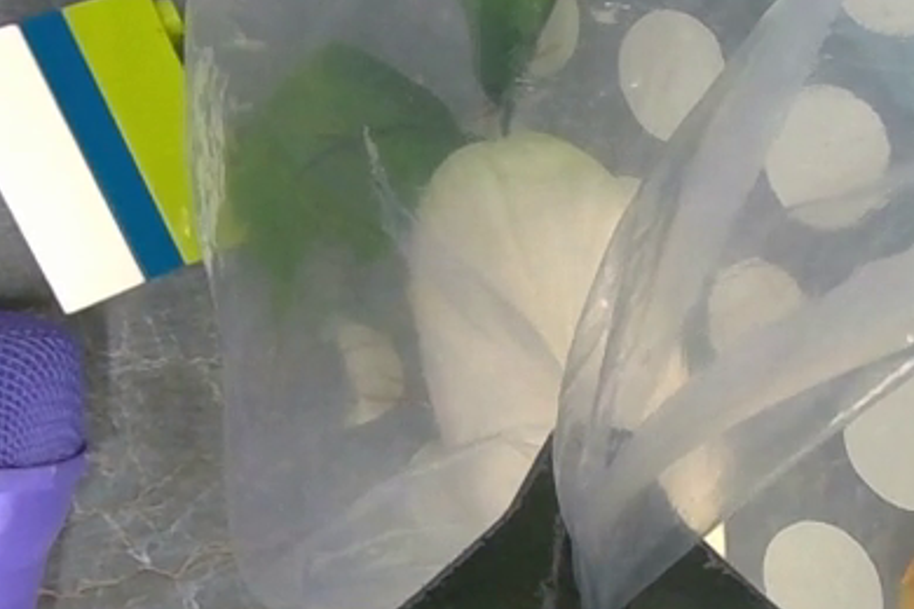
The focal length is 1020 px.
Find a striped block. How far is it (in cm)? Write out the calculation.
Location: (62, 85)
Endpoints: (45, 16), (130, 286)
Span in the image = √((130 - 45)² + (286 - 16)²) = 283 px
Actual span ≈ 6.4 cm
Distance = focal length · actual span / span in the image = 1020 · 6.4 / 283 = 23.1 cm
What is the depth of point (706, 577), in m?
0.091
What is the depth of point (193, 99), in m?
0.254
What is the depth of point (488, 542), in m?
0.100
